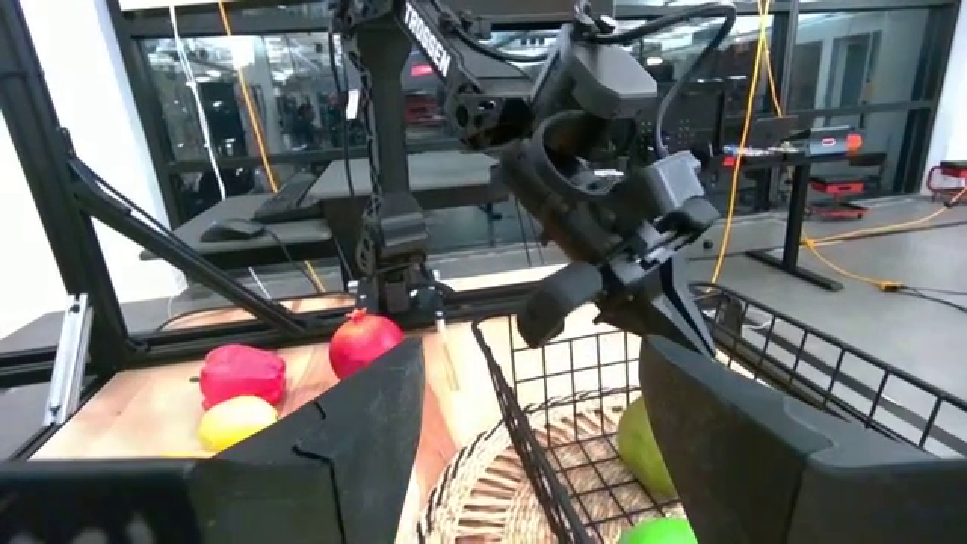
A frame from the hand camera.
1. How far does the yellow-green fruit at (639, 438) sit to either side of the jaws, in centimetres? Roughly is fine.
10 centimetres to the right.
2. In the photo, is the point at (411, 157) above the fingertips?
Yes.
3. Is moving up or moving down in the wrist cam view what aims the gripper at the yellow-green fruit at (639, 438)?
Down.
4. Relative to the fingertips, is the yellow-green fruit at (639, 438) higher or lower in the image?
Lower.
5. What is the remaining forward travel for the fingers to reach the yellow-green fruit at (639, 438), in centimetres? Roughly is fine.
Approx. 21 centimetres.
